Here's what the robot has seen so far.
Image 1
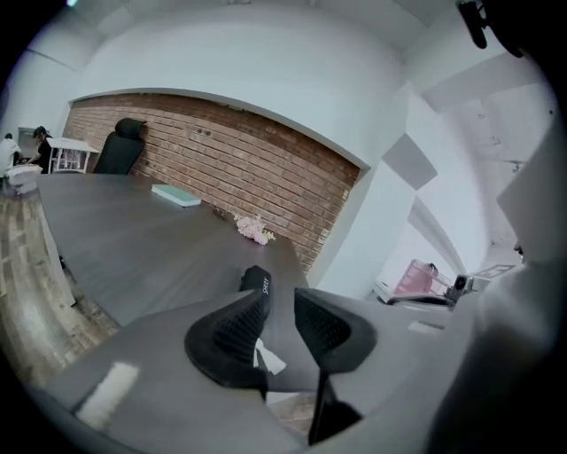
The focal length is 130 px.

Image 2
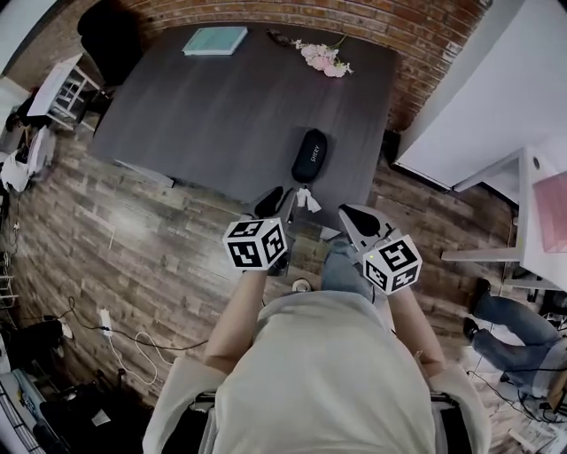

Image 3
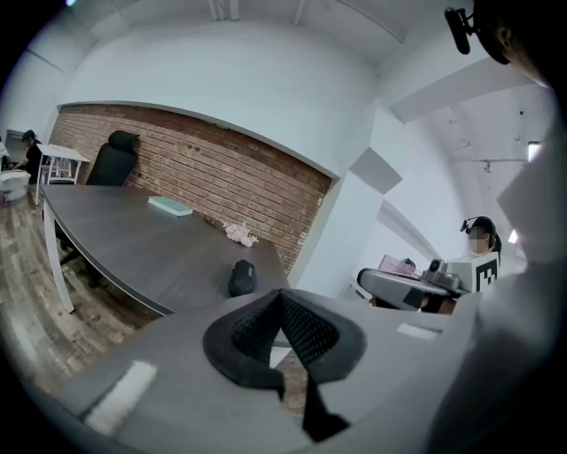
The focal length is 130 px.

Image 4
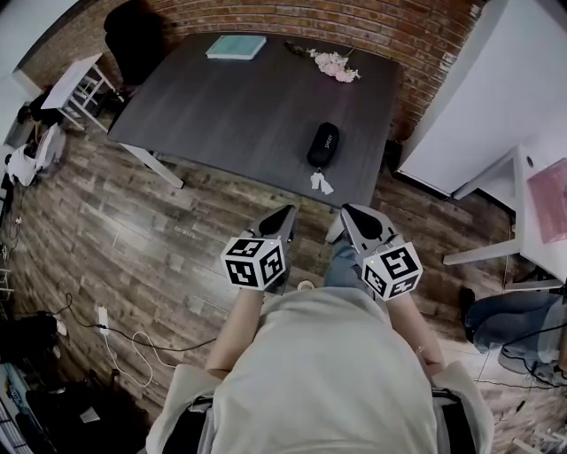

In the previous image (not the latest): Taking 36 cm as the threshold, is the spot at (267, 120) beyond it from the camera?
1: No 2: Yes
2
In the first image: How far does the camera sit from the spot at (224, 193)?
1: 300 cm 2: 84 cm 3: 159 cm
2
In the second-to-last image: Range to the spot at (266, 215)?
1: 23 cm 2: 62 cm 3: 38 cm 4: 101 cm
4
